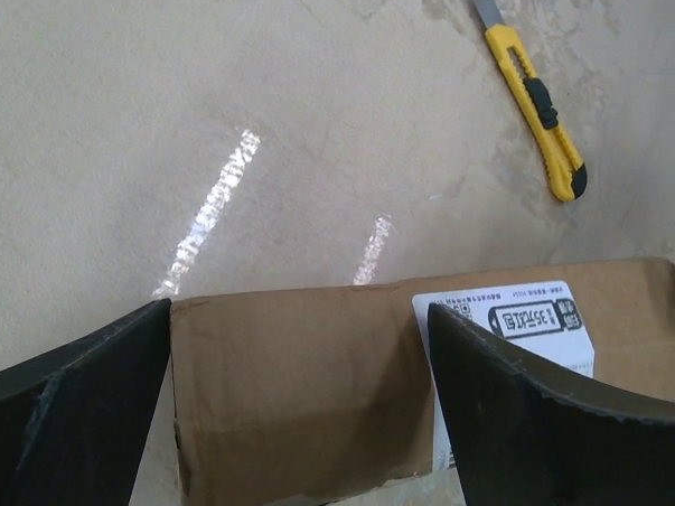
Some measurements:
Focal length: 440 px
- In the camera image, which side of the blade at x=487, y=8, right or left, is the one farther from the gripper?
a: right
b: left
- a: right
- If one arm comes in from the left edge of the photo and another from the right, which arm is nearer to the blade, right or left?
a: left
b: right
- b: right
